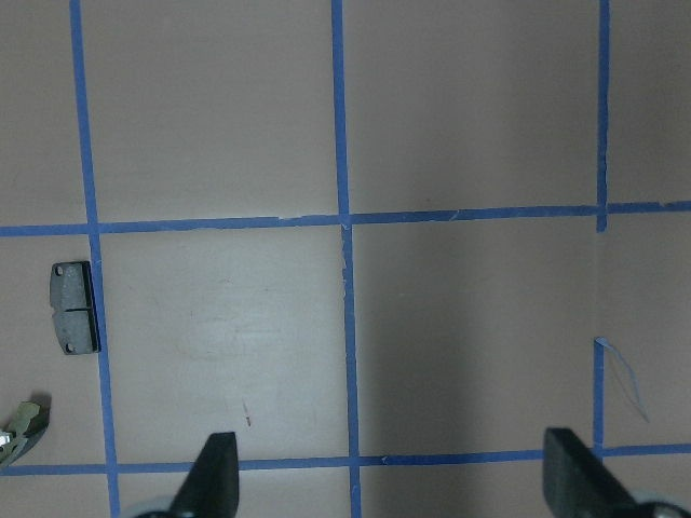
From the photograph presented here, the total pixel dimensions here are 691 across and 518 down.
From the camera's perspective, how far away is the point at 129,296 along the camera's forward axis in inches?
19.05

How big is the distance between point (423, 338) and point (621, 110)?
0.928 feet

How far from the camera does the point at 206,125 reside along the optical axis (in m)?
0.469

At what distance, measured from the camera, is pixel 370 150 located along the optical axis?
0.471m

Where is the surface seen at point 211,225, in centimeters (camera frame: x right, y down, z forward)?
(-13.1, -3.4, 47.8)

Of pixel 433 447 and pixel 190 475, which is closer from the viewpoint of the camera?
pixel 190 475

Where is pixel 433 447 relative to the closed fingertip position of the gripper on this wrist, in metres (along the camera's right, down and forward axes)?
(0.072, 0.128, 0.337)

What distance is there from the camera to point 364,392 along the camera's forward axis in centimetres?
49.3

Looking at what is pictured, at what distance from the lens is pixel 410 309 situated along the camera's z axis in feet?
1.591

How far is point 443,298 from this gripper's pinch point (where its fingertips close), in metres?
0.334

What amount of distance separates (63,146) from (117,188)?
0.208 feet

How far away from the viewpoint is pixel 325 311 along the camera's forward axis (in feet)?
1.592

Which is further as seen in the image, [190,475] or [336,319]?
[336,319]

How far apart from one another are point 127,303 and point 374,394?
0.255 metres

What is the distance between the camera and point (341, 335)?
1.599ft

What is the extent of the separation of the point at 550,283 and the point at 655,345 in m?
0.123

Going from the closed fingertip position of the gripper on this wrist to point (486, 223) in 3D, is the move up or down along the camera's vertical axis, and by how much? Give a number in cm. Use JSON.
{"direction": "up", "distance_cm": 9.3}

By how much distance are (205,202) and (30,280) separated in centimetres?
18.7

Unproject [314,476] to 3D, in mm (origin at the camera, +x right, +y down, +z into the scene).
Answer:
(-34, 215, 500)

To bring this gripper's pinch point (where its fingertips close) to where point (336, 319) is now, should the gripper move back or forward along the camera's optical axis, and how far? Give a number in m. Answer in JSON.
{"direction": "forward", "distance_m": 0.326}

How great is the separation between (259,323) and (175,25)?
0.288 m

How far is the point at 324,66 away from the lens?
464 mm

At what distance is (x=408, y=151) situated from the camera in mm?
471

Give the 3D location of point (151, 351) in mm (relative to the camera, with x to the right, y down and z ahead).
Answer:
(-192, 88, 489)

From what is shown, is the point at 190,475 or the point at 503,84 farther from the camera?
the point at 503,84
